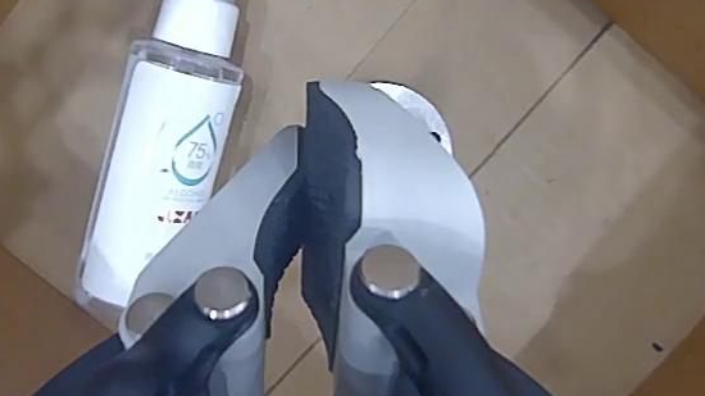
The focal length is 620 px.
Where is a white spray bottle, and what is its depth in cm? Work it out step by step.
Position in the image: (178, 95)
Opposite edges: (118, 110), (226, 136)
Apparent span = √((226 - 118)² + (136 - 110)²) = 111 px
Actual span ≈ 3.5 cm
Distance from the camera = focal length × actual span / apparent span = 620 × 3.5 / 111 = 19.5 cm
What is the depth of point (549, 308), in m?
0.248
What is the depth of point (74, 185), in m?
0.238
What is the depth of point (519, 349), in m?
0.251
